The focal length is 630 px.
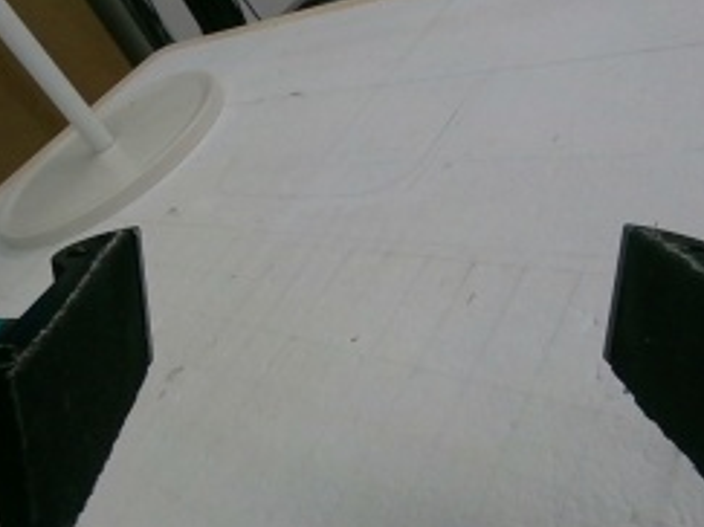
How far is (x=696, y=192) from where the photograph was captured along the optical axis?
0.209m

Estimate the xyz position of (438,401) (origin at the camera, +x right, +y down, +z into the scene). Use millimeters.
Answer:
(26, 42, 195)

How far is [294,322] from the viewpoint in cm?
25.2

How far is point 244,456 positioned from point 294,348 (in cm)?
4.5

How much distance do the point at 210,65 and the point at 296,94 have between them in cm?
19.1

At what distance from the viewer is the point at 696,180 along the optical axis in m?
0.213

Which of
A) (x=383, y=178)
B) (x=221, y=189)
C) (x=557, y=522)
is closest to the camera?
(x=557, y=522)

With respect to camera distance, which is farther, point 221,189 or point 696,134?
point 221,189

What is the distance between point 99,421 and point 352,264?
0.183 metres

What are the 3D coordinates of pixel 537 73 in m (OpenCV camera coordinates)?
(0.089, -0.091, 0.305)

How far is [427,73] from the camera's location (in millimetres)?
358

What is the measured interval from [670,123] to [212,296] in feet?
0.661

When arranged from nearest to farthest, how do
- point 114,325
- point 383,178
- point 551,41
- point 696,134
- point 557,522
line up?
point 114,325 < point 557,522 < point 696,134 < point 383,178 < point 551,41

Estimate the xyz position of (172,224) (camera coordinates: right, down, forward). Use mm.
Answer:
(-106, -23, 365)

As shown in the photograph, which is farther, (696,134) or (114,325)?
(696,134)

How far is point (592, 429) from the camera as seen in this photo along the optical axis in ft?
0.552

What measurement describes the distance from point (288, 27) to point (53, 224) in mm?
263

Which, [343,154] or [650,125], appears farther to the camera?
[343,154]

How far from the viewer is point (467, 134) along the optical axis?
0.294 meters

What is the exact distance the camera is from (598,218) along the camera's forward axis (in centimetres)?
22.0

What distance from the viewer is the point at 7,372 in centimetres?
6.3

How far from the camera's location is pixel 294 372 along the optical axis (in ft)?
0.759

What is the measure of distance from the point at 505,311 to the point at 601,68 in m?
0.142
